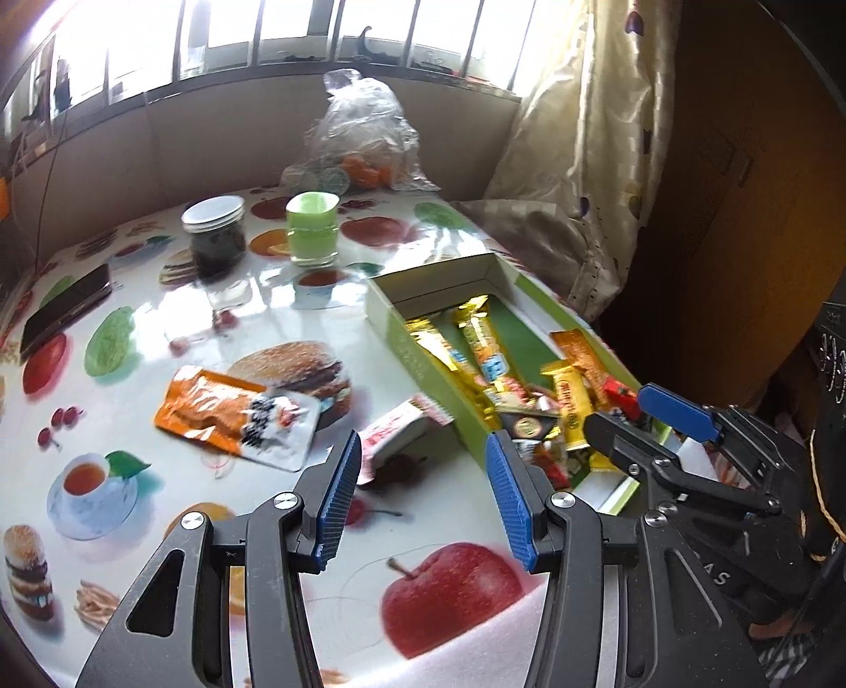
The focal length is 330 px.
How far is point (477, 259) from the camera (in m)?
0.311
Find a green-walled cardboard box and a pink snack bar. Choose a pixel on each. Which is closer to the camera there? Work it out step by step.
Green-walled cardboard box: pixel (436, 282), depth ≈ 29.9 cm
Pink snack bar: pixel (418, 414), depth ≈ 19.8 cm
Depths: 19.8 < 29.9
Closer: pink snack bar
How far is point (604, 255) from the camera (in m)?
0.565
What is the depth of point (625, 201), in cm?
51.3
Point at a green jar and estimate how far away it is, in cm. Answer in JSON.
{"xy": [312, 211], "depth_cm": 27.5}
